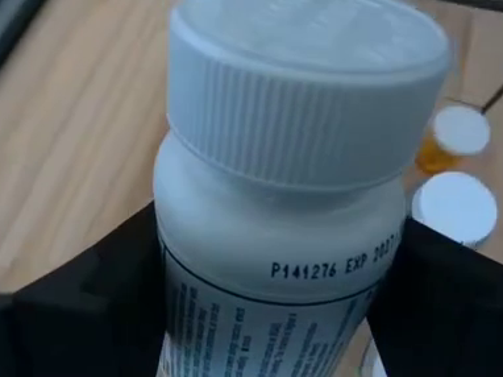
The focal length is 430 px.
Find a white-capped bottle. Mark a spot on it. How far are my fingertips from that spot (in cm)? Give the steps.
Where the fingertips would meet: at (265, 218), depth: about 11.0 cm
White-capped bottle: at (308, 59), depth: about 5.6 cm
Forward = object depth - fingertip depth = 5.6 - 11.0 = -5.4 cm
Right of the fingertips: about 0.1 cm
Down from the fingertips: about -3.0 cm
Total distance = sqrt(forward^2 + right^2 + down^2) = sqrt((-5.4)^2 + 0.1^2 + (-3.0)^2) = 6.2 cm
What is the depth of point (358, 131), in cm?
5.8
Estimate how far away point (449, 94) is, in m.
0.502
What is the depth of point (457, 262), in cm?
6.9
